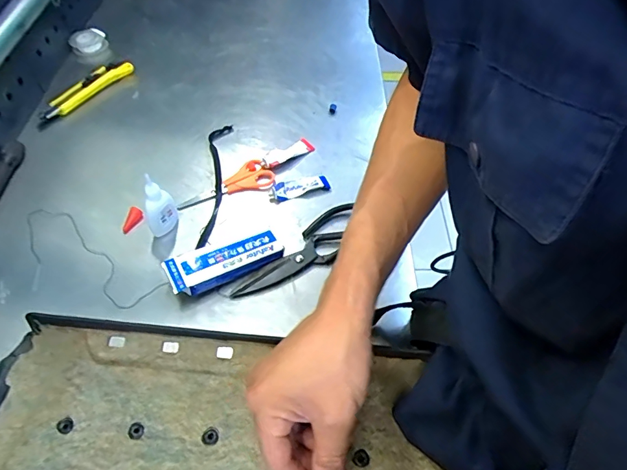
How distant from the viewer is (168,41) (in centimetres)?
80.8

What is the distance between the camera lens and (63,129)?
1.996 ft

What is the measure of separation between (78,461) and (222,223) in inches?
11.06

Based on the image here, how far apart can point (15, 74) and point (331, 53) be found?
484mm

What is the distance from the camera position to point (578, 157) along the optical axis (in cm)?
17.1

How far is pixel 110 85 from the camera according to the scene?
2.248 feet

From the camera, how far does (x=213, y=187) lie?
0.568 meters

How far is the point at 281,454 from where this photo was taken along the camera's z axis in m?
0.291

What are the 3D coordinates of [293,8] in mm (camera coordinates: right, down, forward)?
(-43, -492, 952)

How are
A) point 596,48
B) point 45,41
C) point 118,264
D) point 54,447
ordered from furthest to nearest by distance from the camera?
point 45,41
point 118,264
point 54,447
point 596,48

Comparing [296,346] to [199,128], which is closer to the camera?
[296,346]

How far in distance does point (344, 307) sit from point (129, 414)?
207 millimetres

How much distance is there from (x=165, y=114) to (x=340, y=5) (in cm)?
50.9

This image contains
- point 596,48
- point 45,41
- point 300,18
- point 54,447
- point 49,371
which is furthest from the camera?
point 300,18

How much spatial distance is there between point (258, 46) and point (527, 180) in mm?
697

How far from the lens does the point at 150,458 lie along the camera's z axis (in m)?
0.346

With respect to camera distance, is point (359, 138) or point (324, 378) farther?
point (359, 138)

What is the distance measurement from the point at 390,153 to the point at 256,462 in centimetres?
27.2

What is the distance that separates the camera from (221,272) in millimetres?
464

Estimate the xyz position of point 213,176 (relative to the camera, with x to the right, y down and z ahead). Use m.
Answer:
(-0.133, -0.078, 0.582)

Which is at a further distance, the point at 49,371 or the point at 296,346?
the point at 49,371

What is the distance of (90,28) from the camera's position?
0.738m

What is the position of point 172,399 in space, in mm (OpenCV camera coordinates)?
(-118, 137, 368)
